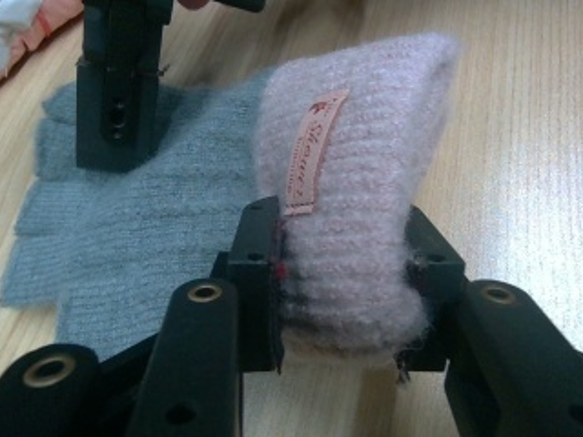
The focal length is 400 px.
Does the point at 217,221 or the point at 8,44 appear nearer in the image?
the point at 217,221

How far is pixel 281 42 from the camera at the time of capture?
0.587 ft

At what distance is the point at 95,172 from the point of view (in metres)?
0.153

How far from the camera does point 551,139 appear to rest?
12.6 centimetres

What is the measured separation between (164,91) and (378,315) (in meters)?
0.141

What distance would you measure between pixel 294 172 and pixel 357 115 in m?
0.021

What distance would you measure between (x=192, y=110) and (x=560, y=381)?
0.148m

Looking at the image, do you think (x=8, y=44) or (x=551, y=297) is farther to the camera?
(x=8, y=44)

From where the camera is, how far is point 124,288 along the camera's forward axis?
0.377 ft

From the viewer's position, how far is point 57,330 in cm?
11.6

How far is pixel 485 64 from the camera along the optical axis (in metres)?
0.146

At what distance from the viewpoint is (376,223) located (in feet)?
0.280

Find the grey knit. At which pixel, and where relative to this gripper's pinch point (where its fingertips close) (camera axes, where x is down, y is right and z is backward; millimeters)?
(132, 226), offset (-5, -61, -15)

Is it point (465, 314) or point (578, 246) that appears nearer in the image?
point (465, 314)

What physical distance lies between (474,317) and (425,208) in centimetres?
6.5

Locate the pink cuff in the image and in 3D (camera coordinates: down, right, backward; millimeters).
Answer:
(352, 164), at (-13, 14, -93)

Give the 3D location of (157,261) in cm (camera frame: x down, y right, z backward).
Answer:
(1.3, -3.9, -11.6)

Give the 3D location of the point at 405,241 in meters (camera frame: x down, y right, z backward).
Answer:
(0.005, 0.024, -0.084)

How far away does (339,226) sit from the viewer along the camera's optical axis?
3.49 inches
